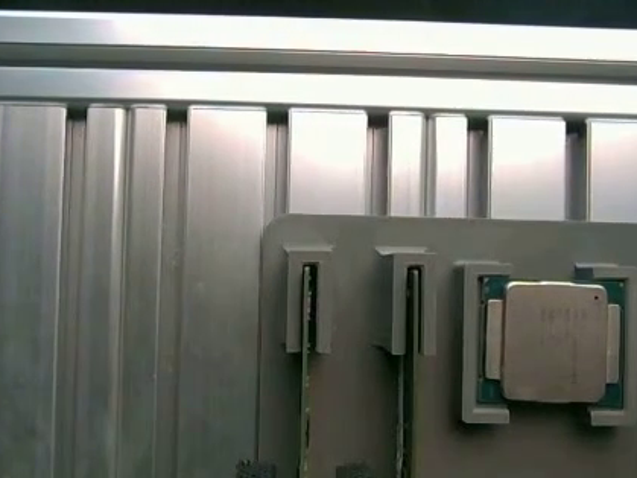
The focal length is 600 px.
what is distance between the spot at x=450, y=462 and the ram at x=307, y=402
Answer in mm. About 61 mm
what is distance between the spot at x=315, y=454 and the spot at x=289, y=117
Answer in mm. About 130 mm
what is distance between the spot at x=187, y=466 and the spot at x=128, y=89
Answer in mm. About 150 mm
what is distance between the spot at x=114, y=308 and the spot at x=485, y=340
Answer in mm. About 141 mm
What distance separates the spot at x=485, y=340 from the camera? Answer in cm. About 22.0 cm
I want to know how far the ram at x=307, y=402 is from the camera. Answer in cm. About 21.4 cm
